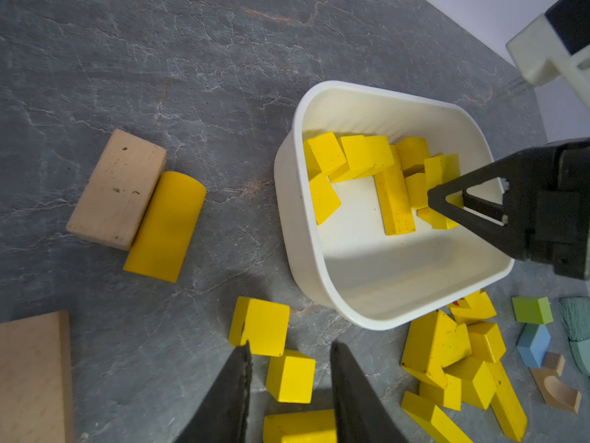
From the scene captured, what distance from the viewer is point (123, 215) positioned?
13.3 centimetres

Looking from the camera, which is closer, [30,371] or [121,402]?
[30,371]

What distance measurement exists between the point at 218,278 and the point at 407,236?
0.207 m

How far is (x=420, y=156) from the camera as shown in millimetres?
269

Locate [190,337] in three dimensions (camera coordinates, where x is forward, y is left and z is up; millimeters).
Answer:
(163, 69, -72)

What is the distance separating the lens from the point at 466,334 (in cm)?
27.3

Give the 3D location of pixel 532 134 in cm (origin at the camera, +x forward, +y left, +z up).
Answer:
(53.5, -49.4, 17.0)

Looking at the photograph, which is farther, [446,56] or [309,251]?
[446,56]

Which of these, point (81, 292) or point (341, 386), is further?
point (81, 292)

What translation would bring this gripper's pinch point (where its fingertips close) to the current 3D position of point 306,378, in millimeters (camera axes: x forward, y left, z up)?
(73, -11, -50)

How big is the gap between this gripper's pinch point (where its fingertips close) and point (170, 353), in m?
0.101

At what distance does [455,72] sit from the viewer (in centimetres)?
42.4

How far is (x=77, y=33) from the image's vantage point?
16.4 cm

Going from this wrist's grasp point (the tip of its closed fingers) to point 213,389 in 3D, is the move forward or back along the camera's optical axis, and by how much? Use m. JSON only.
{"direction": "back", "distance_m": 0.026}

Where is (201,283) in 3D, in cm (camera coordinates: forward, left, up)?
(17.2, 6.6, -4.0)

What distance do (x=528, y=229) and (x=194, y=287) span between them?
8.49 inches

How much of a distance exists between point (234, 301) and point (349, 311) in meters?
0.083

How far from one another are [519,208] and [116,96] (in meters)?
0.273

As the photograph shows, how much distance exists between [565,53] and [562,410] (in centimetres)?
46.4

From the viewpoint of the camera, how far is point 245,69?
22.4 centimetres

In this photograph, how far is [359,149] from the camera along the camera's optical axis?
0.226 m

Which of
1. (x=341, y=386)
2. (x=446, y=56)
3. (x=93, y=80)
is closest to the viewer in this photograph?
(x=341, y=386)

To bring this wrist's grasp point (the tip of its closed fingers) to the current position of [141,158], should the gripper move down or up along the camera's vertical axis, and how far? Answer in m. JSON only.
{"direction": "up", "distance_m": 0.084}

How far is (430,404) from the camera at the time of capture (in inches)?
8.53

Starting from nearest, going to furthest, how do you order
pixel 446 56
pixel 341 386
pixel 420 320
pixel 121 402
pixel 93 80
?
pixel 341 386 < pixel 121 402 < pixel 93 80 < pixel 420 320 < pixel 446 56

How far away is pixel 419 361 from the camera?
229mm

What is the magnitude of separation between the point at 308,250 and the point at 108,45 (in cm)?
19.7
